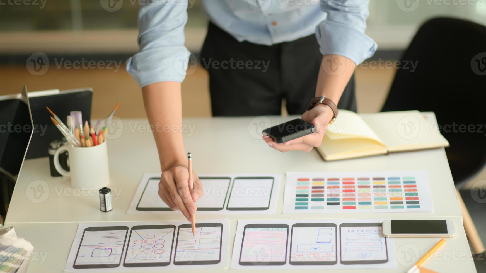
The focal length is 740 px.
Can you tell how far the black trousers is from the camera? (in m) Around 1.91 metres
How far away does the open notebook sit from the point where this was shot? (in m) Around 1.71 metres
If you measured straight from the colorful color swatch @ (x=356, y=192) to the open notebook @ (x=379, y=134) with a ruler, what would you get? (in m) Around 0.25 metres
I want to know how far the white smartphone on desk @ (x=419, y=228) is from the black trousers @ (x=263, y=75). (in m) Around 0.68 metres
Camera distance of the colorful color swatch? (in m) Around 1.51 metres
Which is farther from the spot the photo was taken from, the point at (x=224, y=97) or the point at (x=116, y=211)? The point at (x=224, y=97)
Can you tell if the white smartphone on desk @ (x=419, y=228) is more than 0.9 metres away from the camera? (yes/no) Yes
